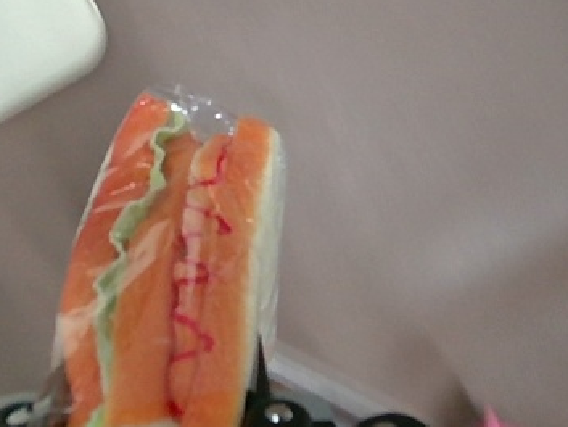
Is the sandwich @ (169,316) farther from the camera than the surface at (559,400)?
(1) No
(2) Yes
1
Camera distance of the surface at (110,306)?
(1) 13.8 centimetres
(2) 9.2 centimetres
1
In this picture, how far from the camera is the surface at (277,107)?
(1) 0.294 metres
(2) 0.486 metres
2
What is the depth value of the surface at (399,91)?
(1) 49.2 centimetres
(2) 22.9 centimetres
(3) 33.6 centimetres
1
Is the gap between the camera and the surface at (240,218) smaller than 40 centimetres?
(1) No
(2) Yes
2
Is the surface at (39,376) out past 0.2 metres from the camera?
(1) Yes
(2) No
1
